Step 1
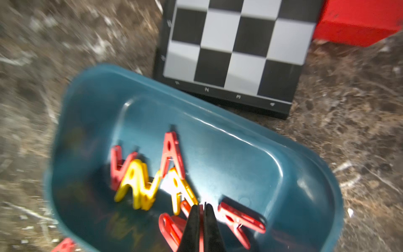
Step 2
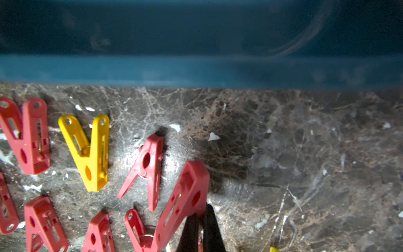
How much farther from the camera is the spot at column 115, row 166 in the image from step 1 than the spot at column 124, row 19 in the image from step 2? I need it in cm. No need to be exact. 10 cm
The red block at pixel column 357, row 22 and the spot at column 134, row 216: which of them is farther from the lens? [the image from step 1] the spot at column 134, row 216
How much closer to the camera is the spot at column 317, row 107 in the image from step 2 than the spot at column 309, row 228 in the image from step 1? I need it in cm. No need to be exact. 2 cm
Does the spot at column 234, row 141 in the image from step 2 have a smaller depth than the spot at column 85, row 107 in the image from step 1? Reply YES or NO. YES
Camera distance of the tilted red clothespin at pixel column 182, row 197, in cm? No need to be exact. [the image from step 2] 8 cm
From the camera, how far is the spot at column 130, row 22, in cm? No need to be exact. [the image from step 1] 18 cm
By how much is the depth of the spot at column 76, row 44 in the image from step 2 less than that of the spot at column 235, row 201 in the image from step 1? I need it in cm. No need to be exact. 8 cm
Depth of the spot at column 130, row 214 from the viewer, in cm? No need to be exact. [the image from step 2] 12 cm
